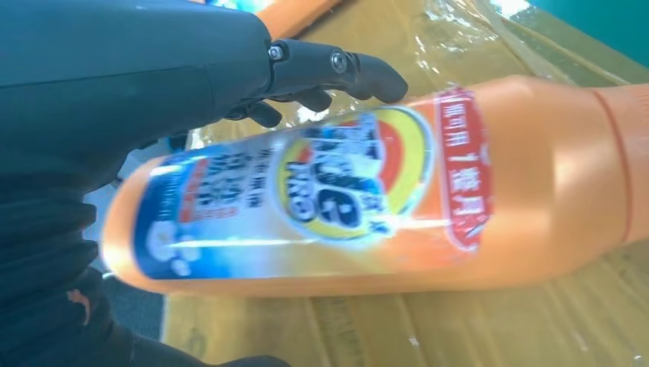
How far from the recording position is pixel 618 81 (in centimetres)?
17.7
